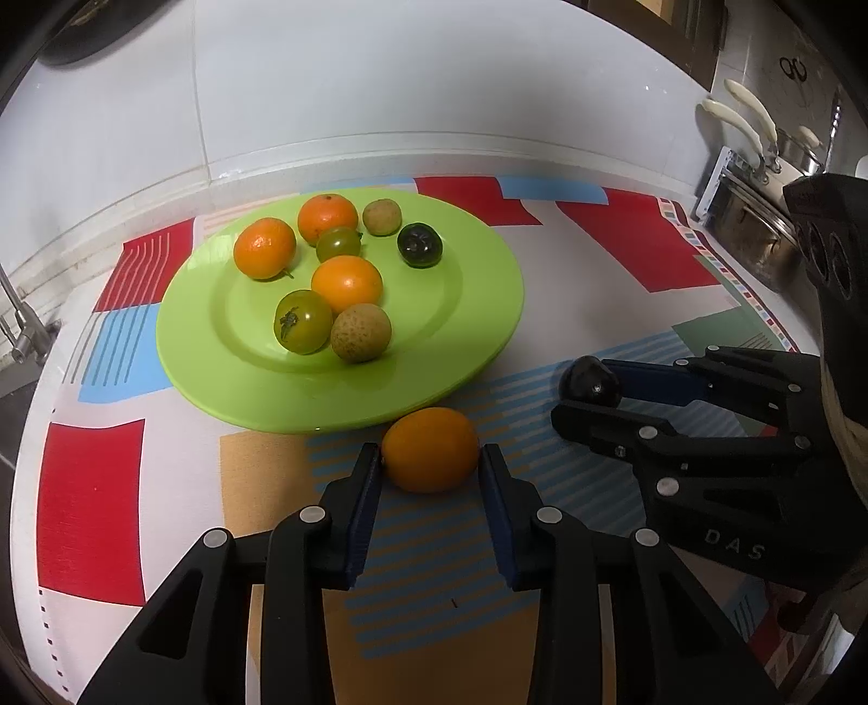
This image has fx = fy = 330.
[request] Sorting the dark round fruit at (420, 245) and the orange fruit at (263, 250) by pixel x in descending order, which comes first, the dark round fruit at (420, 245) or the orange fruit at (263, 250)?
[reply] The dark round fruit.
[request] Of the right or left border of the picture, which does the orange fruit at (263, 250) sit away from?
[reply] Right.
